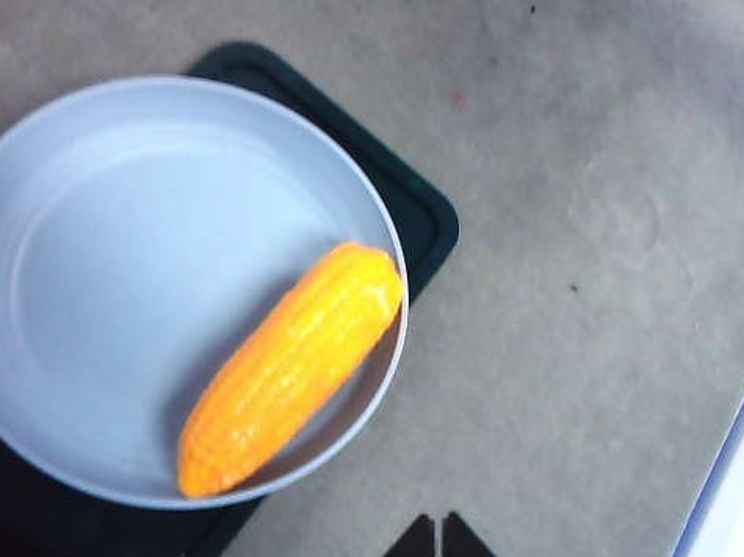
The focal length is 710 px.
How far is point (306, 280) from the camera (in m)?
0.330
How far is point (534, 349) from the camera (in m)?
0.411
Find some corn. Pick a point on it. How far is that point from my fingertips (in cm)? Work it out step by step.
Where the fingertips would meet: at (445, 532), depth ≈ 12.3 cm
Corn: at (325, 326), depth ≈ 31.4 cm
Forward = object depth - fingertip depth = 31.4 - 12.3 = 19.1 cm
Right of the fingertips ≈ -5.2 cm
Down from the fingertips ≈ -4.6 cm
Total distance = √(forward² + right² + down²) = √(19.1² + (-5.2)² + (-4.6)²) = 20.3 cm
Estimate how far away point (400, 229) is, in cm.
40.0
